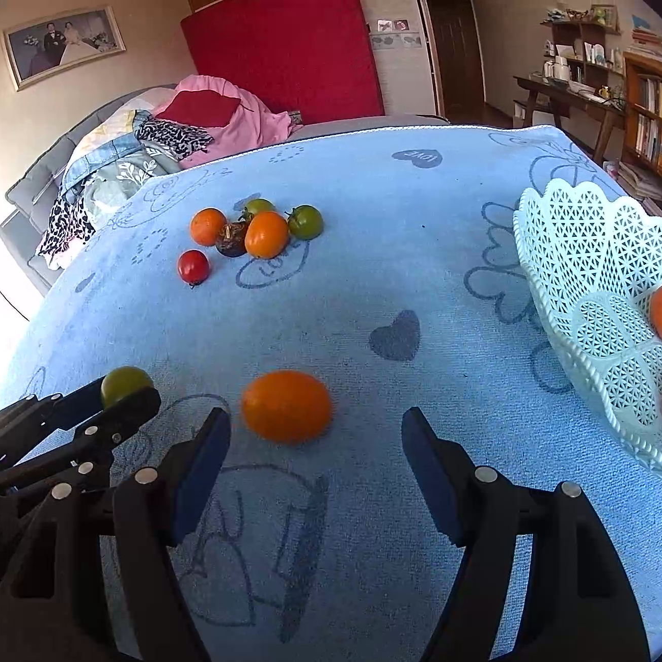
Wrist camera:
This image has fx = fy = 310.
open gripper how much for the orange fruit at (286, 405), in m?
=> 0.044 m
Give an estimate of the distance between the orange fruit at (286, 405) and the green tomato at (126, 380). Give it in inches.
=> 3.8 in
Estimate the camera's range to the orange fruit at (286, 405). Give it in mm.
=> 141 mm
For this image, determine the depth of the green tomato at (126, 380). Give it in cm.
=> 15.4 cm
